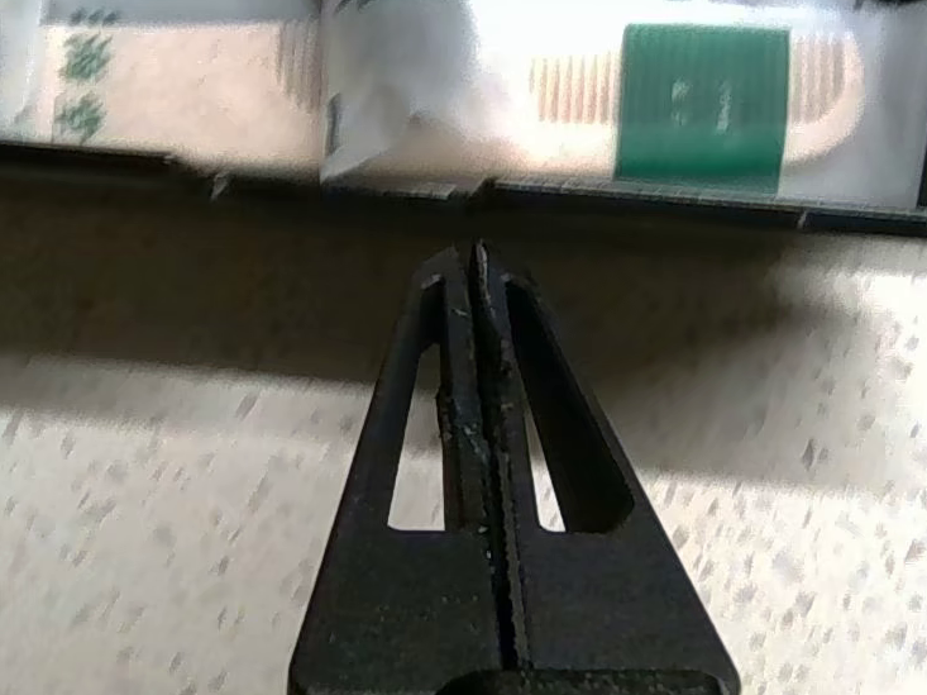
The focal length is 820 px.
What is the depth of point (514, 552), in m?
0.081
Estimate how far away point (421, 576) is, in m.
0.078
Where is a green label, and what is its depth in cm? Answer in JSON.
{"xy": [703, 106], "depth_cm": 14.2}
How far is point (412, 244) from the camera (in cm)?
17.1
